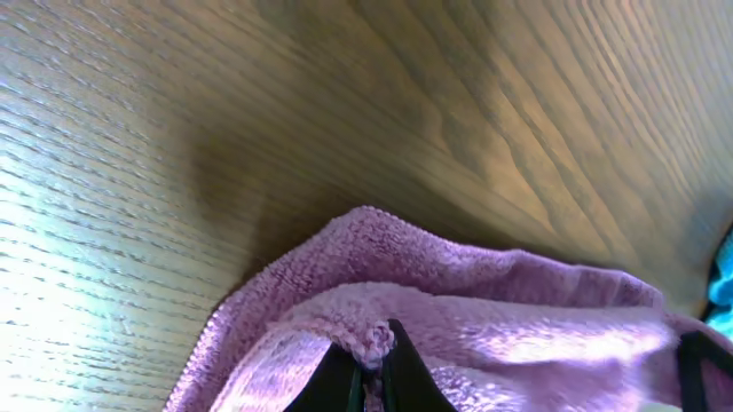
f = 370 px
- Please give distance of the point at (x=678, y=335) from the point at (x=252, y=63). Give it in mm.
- 274 mm
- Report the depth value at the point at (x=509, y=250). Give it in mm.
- 194 mm
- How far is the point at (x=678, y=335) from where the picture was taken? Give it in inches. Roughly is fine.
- 9 in
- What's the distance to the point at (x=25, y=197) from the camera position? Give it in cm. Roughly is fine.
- 9 cm
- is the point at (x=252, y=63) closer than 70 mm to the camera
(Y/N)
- N
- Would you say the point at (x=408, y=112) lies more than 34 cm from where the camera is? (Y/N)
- N
